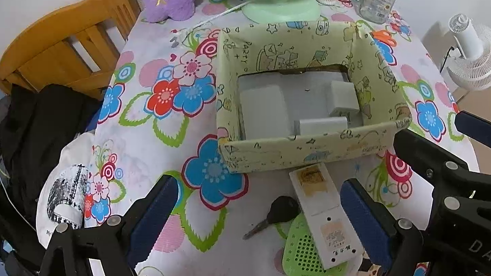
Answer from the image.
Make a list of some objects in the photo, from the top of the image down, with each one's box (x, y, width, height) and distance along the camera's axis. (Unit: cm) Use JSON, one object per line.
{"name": "white box", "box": [326, 81, 34, 43], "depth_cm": 26.6}
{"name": "white box", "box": [240, 85, 51, 55], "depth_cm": 24.8}
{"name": "white box", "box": [295, 117, 53, 19], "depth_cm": 22.0}
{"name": "white box", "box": [289, 163, 74, 107], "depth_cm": 17.3}
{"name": "black car key", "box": [243, 196, 57, 44], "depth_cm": 22.8}

